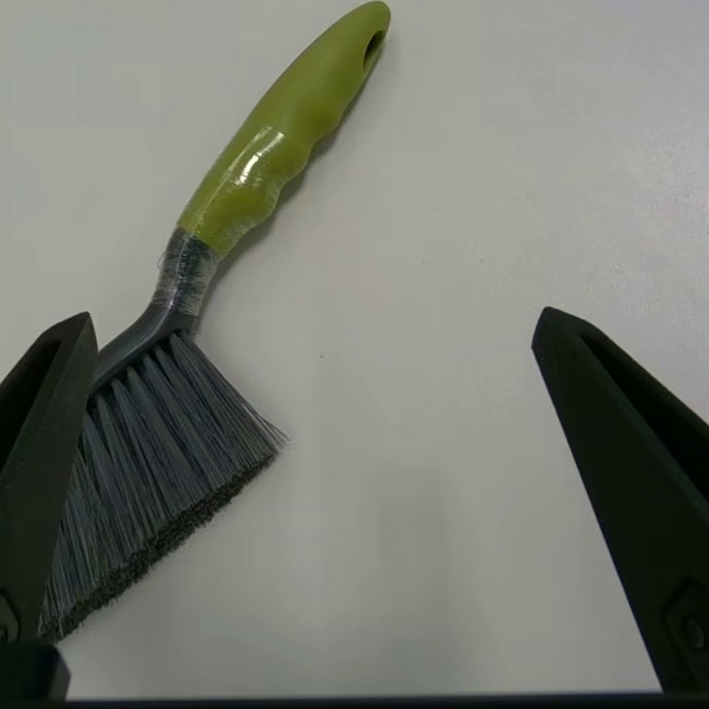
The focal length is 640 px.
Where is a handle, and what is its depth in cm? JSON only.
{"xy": [301, 106], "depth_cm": 24.2}
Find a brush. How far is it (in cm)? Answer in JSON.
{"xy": [179, 441], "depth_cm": 24.5}
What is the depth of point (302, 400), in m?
0.26
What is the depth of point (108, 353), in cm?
24.6
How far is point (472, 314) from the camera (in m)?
0.24
